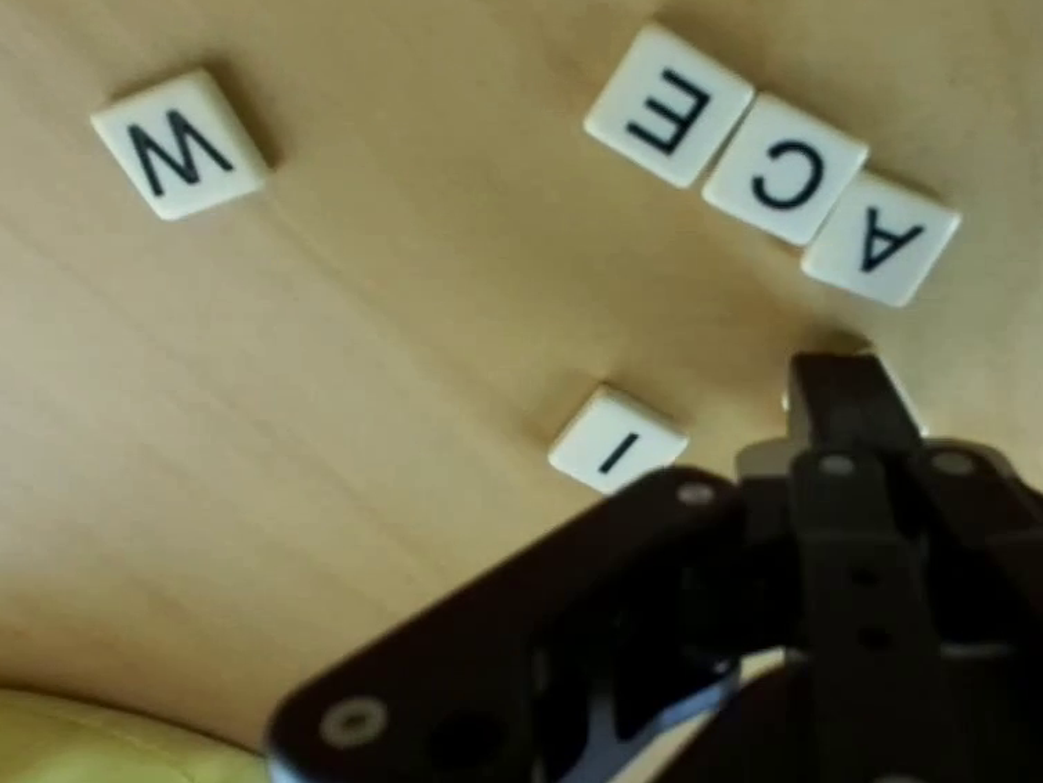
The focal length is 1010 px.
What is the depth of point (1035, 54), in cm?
14.5
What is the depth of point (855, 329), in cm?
17.0
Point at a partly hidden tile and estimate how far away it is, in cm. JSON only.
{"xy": [619, 440], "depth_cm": 17.7}
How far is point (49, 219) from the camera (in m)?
0.160
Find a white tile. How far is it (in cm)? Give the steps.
Position in the image: (176, 140)
Endpoints: (146, 90), (215, 204)
Size in the image = sqrt((215 - 146)^2 + (204 - 90)^2) = 133 px
Actual size ≈ 1.8 cm
Distance = focal length * actual size / size in the image = 1010 * 1.8 / 133 = 13.7 cm
